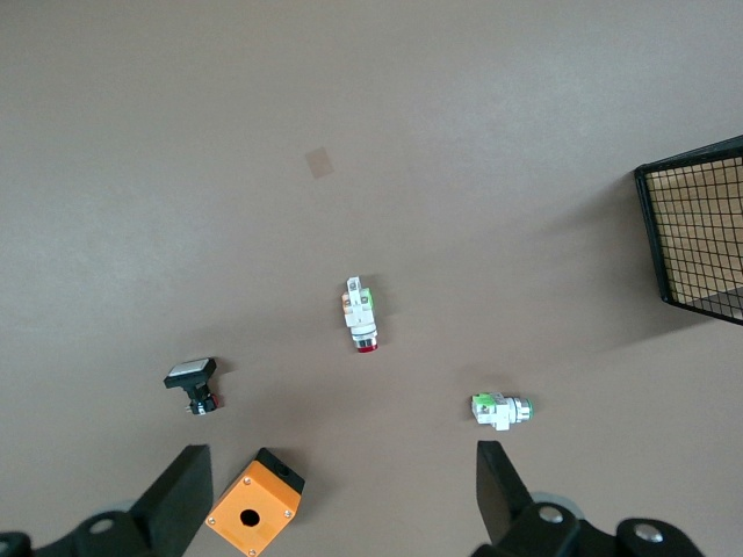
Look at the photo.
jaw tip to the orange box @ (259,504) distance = 39.1 cm.
